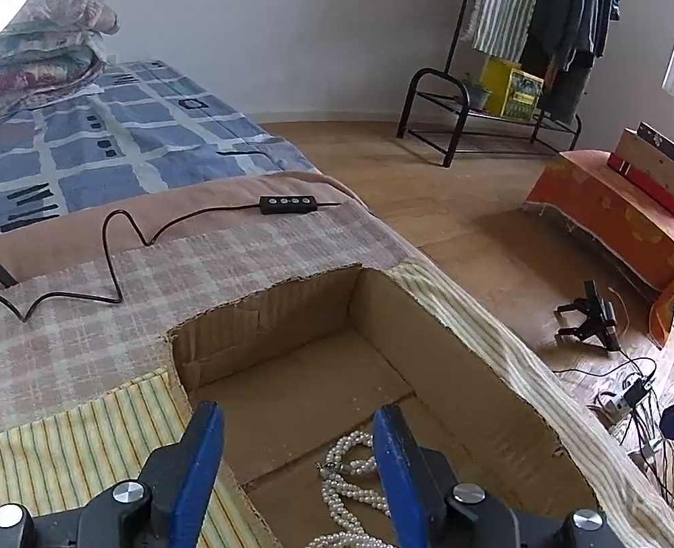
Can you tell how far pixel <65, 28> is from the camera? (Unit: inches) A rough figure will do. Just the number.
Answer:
25
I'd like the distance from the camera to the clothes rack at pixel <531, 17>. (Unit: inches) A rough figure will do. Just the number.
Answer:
63
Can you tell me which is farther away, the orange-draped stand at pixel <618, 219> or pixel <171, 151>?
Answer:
orange-draped stand at pixel <618, 219>
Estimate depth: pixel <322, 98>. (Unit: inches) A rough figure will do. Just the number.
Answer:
70
